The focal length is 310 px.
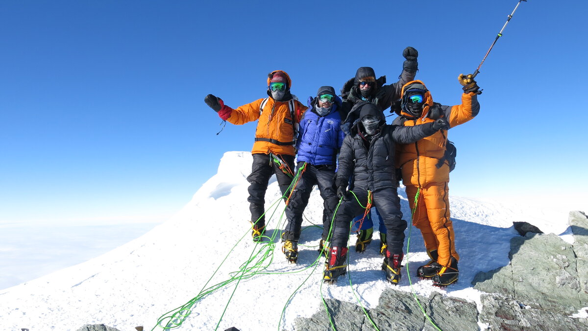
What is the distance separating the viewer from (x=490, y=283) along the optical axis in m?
4.46

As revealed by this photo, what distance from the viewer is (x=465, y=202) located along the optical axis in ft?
32.4

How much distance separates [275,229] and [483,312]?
3676mm

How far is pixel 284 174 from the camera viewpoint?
5172mm

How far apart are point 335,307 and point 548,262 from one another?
3527mm

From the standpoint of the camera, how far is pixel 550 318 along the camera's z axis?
3787mm

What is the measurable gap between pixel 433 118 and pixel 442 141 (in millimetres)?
354

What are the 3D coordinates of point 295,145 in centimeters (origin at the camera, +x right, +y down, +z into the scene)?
(2, -34, 533)

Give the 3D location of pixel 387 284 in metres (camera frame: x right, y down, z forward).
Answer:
(1.27, 1.60, 4.25)

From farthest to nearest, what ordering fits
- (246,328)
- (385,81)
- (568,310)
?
(385,81) → (568,310) → (246,328)

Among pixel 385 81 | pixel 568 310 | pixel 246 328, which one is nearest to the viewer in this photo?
pixel 246 328

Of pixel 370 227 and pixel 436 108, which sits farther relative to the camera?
pixel 370 227

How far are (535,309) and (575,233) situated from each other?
228 centimetres

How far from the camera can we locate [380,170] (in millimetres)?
4254

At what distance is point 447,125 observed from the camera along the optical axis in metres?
4.04

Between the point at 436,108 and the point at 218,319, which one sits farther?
the point at 436,108

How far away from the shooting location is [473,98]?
13.6ft

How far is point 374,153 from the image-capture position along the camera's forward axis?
14.0ft

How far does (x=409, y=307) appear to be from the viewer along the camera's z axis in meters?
3.81

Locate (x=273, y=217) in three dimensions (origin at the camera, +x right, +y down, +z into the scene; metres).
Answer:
(-0.45, 1.14, 6.89)

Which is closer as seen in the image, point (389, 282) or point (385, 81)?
point (389, 282)

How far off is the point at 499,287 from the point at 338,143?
3.04m

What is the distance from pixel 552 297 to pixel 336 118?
151 inches
